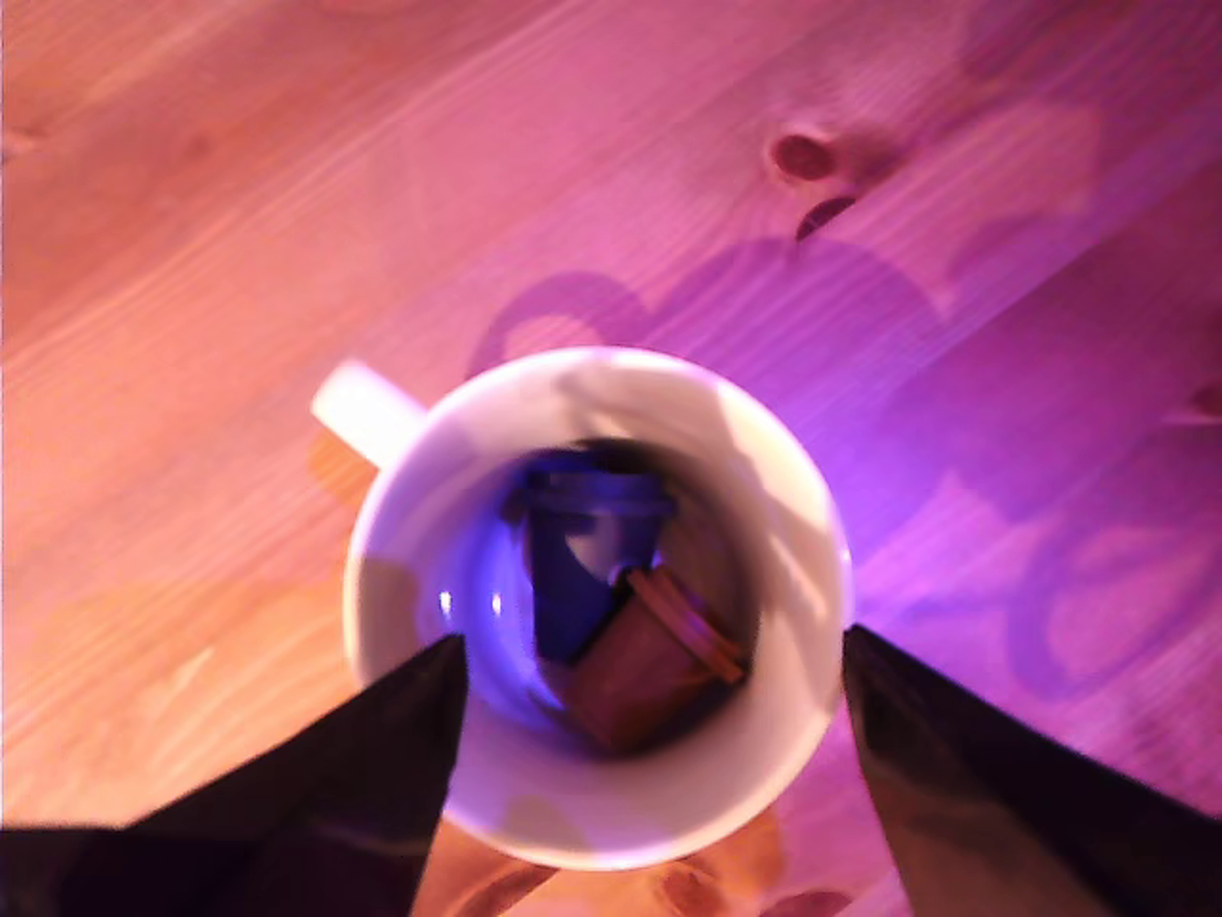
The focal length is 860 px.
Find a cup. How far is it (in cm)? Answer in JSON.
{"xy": [434, 568], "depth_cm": 16.9}
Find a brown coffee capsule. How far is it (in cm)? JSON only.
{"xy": [659, 654], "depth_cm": 17.2}
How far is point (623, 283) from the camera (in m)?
0.229
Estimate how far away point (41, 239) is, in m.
0.229
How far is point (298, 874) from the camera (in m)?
0.079
